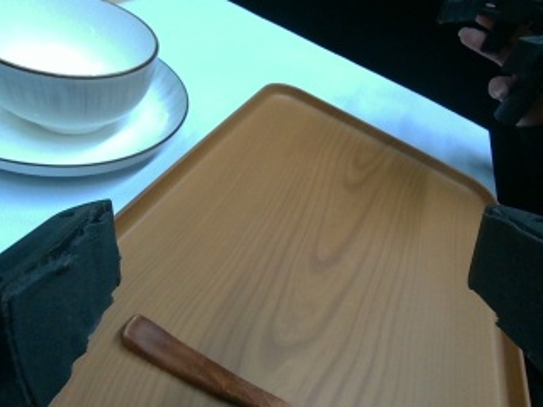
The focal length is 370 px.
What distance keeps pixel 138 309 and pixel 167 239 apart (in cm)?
4.9

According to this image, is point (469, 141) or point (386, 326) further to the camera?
point (469, 141)

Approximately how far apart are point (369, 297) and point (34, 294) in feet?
0.733

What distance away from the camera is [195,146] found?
0.279 m

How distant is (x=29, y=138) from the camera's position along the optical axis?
0.242m

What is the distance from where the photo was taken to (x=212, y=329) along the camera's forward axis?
19.7 cm

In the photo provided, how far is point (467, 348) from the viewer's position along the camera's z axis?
24.5 cm

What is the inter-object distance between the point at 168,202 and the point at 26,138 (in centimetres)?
10.5

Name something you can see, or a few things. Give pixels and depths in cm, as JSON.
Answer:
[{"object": "tray", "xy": [341, 204], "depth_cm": 30.8}]

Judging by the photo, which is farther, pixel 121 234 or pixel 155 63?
pixel 155 63

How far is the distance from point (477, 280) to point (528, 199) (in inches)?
23.24

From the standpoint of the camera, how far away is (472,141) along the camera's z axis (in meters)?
0.493

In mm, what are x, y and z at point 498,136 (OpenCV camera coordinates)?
(336, -99, 554)

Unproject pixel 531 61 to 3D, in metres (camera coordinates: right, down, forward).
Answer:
(0.178, -0.097, 0.256)

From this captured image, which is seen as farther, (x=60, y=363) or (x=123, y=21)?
(x=123, y=21)

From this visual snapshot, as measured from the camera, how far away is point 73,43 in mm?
266

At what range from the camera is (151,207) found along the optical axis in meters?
0.240

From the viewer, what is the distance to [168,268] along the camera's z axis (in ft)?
0.700
